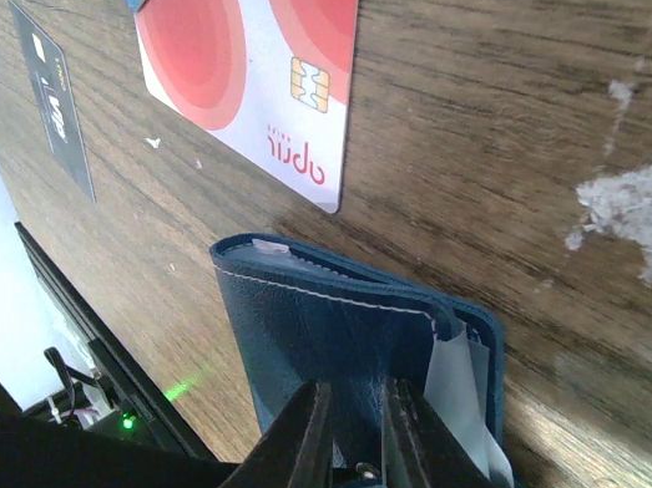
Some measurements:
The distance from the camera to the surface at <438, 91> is 0.077 m.
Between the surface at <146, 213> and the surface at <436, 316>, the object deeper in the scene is the surface at <146, 213>.
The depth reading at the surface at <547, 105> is 0.064 m.
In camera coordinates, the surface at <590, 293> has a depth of 0.071 m.
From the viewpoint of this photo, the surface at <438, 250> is 0.091 m away.
